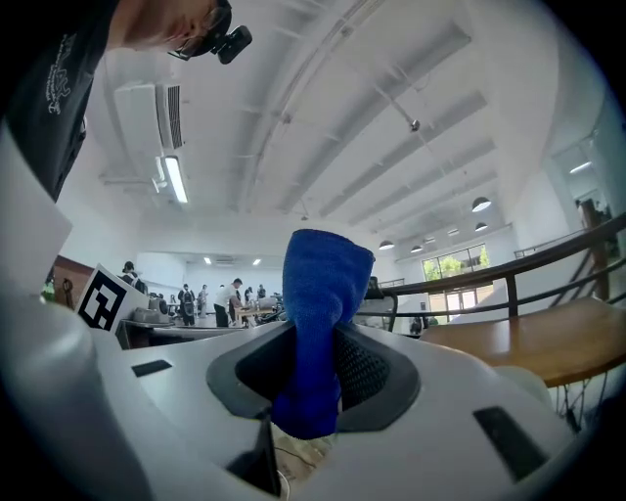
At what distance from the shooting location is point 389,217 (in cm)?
512.1

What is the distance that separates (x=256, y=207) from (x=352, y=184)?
9.019 feet

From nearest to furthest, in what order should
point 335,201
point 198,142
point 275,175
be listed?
point 198,142 → point 275,175 → point 335,201

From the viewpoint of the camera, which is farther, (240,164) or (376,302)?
(240,164)

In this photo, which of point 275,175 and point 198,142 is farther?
point 275,175

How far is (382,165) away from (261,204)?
3296 millimetres

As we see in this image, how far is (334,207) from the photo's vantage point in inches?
179.21

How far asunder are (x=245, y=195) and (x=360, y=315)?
338.6 cm

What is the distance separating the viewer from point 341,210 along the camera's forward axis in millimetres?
4867

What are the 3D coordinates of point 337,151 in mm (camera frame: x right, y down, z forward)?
(474, -1870, 2474)

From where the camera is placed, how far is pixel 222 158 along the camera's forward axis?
2.19 meters

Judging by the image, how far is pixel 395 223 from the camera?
529.0 centimetres

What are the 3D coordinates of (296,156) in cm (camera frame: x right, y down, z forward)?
(-31.4, -186.2, 263.4)

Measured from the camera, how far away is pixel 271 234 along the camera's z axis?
426.5cm

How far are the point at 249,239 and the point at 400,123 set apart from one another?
4375mm

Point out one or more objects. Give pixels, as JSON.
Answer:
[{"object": "blue cloth", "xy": [318, 314]}]

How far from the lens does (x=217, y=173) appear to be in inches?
97.98

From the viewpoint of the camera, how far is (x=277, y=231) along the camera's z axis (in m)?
4.37
